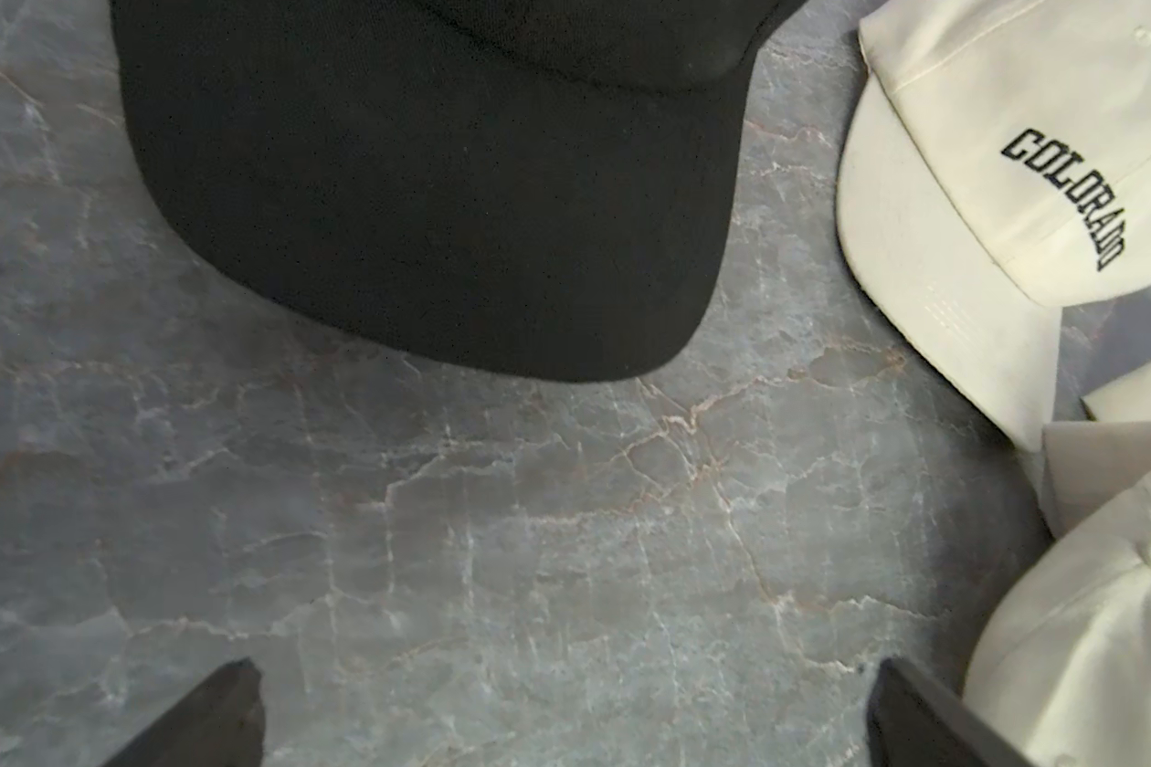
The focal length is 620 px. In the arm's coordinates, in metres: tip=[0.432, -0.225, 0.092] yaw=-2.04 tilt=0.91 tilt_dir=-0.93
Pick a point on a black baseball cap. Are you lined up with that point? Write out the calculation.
Black baseball cap: pixel (443, 18)
Where the gripper would land if lowered vertically: (410, 645)
Error right in the image: about -0.009 m (measured parallel to the ground, though from here the point appears right of the landing spot)
Error up in the image: about 0.157 m
Image right, in the arm's axes = (cos(yaw), sin(yaw)) = (cos(-2.04), sin(-2.04)) = (-0.452, -0.892)
Image up, in the arm's axes = (-sin(yaw), cos(yaw)) = (0.892, -0.452)
Move = error right * image right + error up * image up = -0.009 * (-0.452, -0.892) + 0.157 * (0.892, -0.452) = (0.144, -0.063) m
Target = tip + move = (0.432, -0.225) + (0.144, -0.063) = (0.576, -0.288) m
Distance to move = sqrt(0.144^2 + (-0.063)^2) = 0.157 m
Lined up (within 0.02 m)? 0.157 >= 0.02, so no
